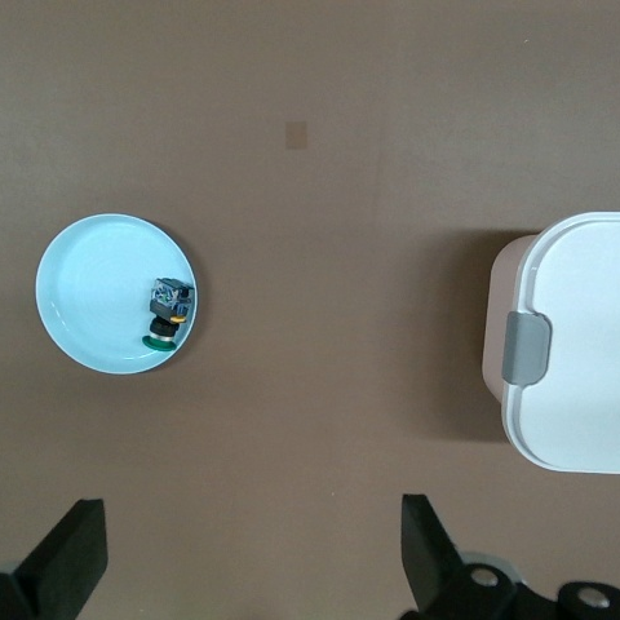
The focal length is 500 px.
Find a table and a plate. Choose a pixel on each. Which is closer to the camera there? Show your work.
Table: pixel (251, 556), depth ≈ 64.7 cm
Plate: pixel (92, 296), depth ≈ 58.7 cm
Comparison: 58.7 < 64.7
Answer: plate
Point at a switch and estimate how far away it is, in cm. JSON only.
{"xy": [167, 315], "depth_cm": 55.3}
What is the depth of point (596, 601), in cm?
9.2
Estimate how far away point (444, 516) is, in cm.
63.1
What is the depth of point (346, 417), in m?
0.609
